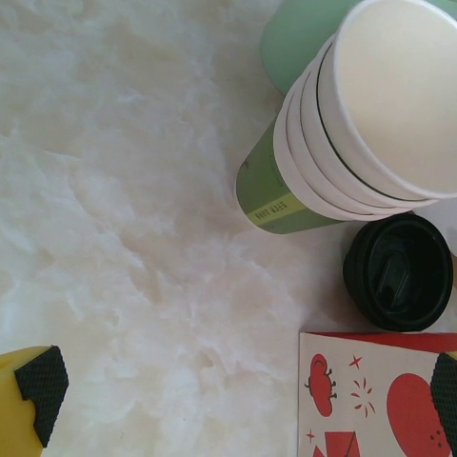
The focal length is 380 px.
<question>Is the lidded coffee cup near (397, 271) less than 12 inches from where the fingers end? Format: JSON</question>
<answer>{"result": true}</answer>
